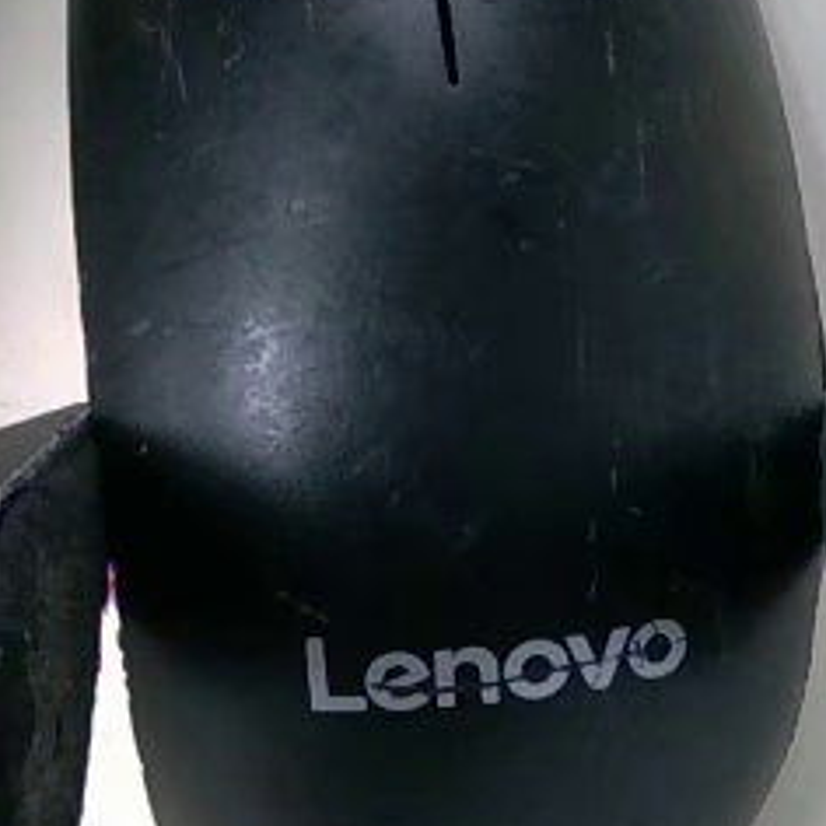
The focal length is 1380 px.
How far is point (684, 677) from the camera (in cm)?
9.7
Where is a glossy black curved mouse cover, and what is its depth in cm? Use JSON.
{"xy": [456, 376], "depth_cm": 9.6}
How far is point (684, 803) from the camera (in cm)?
10.0
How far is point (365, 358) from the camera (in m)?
0.097
